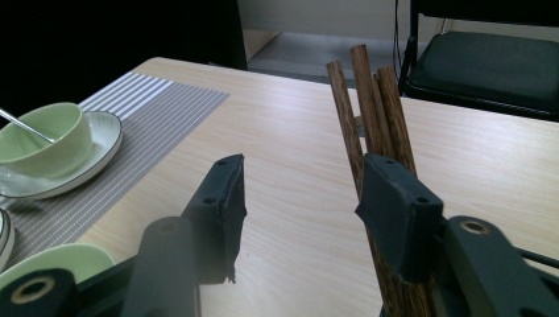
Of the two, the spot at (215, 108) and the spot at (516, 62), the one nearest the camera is the spot at (215, 108).
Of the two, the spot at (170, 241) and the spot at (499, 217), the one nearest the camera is the spot at (170, 241).
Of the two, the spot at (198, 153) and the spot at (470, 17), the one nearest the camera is the spot at (198, 153).
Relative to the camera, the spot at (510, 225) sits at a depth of 27.7 centimetres.
